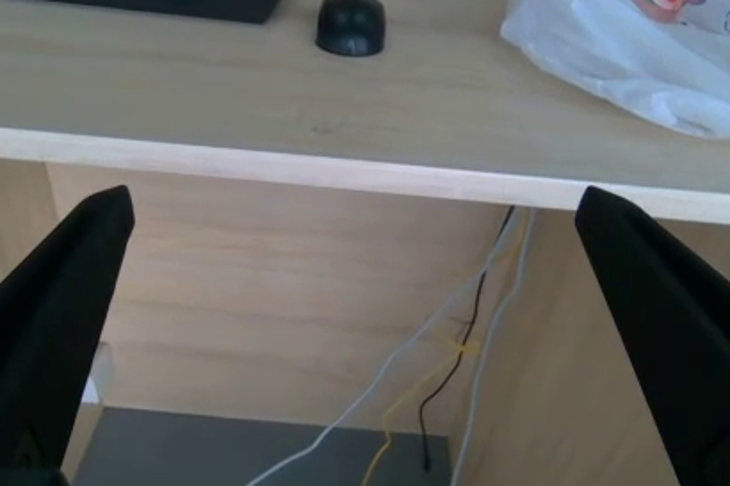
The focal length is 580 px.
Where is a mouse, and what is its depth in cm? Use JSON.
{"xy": [349, 20], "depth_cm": 40.8}
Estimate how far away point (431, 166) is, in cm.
29.1
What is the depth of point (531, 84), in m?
0.392
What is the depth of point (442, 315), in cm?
96.6
